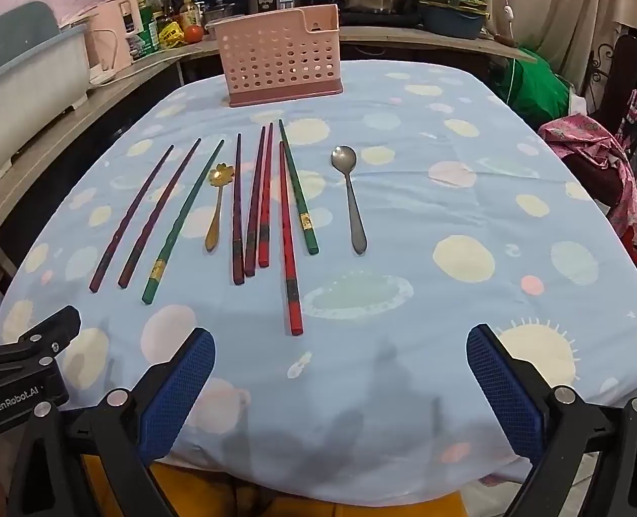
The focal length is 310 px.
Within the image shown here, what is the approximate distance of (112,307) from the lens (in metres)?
0.216

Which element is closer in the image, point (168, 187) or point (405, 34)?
point (168, 187)

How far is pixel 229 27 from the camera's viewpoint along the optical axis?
35.5 centimetres

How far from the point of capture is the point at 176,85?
779mm

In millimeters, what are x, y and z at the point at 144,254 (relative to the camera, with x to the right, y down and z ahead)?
(-156, -2, 250)

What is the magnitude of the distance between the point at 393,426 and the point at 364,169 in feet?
0.762

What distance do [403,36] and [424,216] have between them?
2.489ft

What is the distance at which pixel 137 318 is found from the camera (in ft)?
0.680

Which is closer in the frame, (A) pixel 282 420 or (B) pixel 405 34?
(A) pixel 282 420

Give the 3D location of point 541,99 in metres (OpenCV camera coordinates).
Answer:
(0.780, -0.561, 0.790)

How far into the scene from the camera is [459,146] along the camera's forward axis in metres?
0.315

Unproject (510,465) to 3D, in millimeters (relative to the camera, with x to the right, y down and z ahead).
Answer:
(106, 121, 124)

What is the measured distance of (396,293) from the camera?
202mm

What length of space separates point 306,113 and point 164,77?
632 millimetres

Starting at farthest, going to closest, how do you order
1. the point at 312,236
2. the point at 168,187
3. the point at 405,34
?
the point at 405,34 > the point at 168,187 > the point at 312,236

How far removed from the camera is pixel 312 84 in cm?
43.2

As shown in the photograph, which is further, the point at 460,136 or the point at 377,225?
the point at 460,136

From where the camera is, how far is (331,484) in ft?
0.437

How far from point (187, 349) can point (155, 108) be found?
62.2cm

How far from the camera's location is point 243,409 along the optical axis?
0.161 m

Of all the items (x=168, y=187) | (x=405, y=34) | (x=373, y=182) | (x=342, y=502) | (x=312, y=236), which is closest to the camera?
(x=342, y=502)

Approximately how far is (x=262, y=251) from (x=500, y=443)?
20.6 cm

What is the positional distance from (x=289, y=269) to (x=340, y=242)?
45mm
